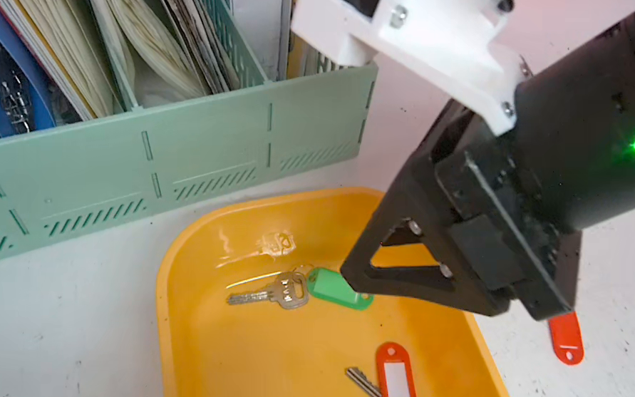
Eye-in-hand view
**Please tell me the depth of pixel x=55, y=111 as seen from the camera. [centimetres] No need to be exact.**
About 35 centimetres

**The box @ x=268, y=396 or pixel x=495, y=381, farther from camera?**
The box @ x=268, y=396

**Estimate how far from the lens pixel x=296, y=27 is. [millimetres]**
About 191 millimetres

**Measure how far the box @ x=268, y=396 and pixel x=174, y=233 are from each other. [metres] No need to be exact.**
About 0.13 metres

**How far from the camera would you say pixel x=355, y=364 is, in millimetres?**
About 305 millimetres

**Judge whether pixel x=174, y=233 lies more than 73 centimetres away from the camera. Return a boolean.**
False

